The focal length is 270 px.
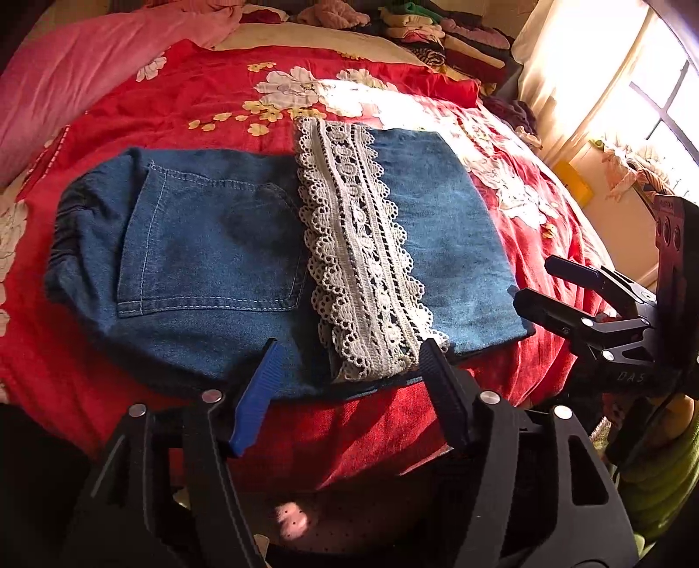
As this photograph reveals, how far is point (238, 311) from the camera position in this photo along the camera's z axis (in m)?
0.125

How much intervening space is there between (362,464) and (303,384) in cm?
9.0

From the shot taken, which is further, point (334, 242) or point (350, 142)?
point (350, 142)

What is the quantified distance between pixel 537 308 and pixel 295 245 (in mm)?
149

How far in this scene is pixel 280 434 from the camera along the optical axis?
134 millimetres

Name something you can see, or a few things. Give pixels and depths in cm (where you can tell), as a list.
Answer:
- red floral bedspread (210, 101): 24.5 cm
- white lace hem band (363, 262)
- bright window (655, 88)

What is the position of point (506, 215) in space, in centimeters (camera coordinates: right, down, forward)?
(18.8, -7.6, 27.4)

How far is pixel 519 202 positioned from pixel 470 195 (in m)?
0.138

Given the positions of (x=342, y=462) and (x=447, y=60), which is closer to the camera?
(x=342, y=462)

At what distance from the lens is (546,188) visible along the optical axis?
1.208 ft

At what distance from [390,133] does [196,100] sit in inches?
9.64

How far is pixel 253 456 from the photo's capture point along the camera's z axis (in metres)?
0.129

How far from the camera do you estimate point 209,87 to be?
252 mm

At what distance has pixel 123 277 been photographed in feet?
0.321

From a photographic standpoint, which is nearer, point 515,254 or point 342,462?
point 342,462

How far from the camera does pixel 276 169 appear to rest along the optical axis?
0.188 m

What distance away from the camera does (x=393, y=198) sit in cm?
19.2

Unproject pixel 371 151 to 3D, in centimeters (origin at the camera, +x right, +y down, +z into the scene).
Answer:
(2.0, -10.5, 20.5)
